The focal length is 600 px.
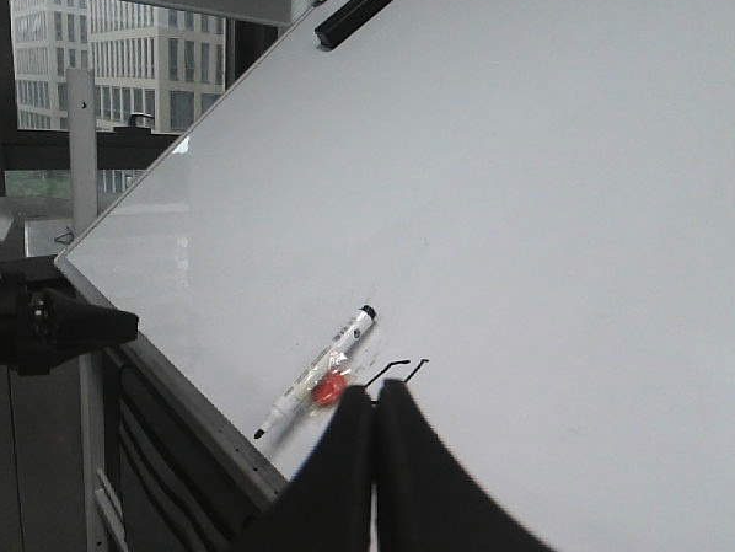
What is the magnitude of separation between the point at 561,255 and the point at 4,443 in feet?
3.383

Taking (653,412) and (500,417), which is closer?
(653,412)

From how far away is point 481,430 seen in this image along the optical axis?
0.374 meters

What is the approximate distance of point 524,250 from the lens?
44.5cm

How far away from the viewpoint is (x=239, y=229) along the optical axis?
712 millimetres

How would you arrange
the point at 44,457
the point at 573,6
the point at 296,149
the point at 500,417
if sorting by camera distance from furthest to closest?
1. the point at 44,457
2. the point at 296,149
3. the point at 573,6
4. the point at 500,417

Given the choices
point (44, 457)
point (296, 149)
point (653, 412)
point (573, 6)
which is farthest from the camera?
point (44, 457)

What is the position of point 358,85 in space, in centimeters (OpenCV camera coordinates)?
(-1.2, -24.4, 76.9)

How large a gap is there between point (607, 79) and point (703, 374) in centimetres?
29.0

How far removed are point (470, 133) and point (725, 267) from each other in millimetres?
282

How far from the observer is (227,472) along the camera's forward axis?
0.478 metres

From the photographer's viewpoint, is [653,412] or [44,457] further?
[44,457]

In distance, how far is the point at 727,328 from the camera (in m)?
0.329

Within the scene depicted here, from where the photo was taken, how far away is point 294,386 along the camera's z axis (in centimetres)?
48.5

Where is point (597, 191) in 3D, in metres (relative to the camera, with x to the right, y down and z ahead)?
(0.169, -0.062, 0.439)

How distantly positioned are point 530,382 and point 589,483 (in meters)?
0.072

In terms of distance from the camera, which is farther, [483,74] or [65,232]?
[65,232]

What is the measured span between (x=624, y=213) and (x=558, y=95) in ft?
0.551

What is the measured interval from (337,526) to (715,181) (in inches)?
15.85

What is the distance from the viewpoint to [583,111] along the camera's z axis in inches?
19.71

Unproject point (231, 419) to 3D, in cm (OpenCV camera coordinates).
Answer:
(-11.3, 12.0, 50.9)

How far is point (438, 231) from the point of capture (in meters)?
0.512

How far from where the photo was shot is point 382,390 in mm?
107
